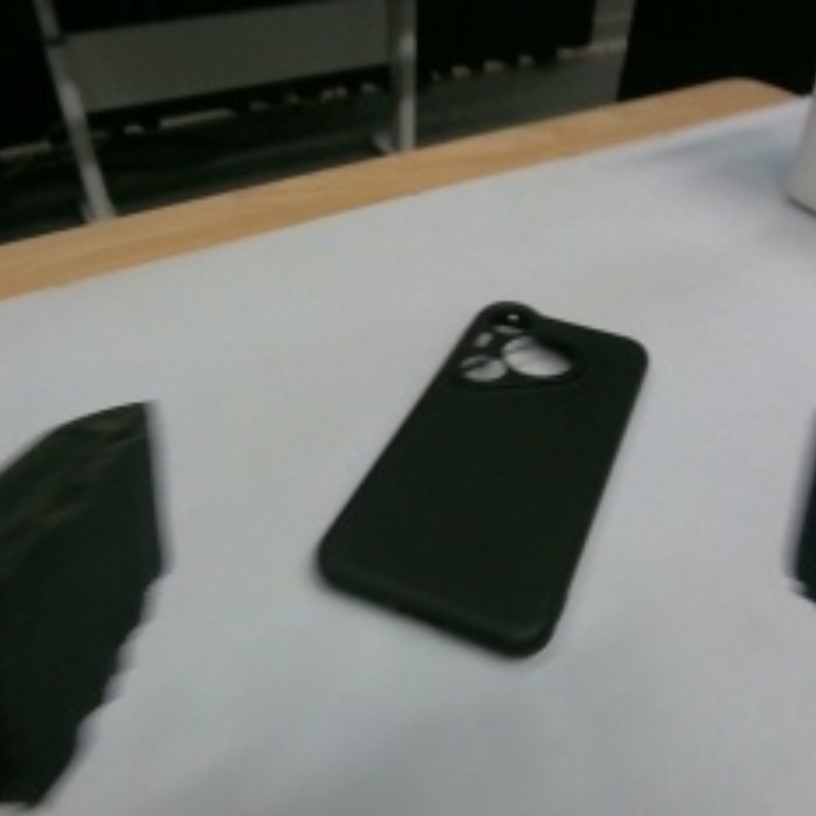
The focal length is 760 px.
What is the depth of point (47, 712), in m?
0.069
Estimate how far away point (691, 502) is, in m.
0.270
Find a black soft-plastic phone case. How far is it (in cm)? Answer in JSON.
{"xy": [453, 541], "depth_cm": 24.5}
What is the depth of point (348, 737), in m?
0.206
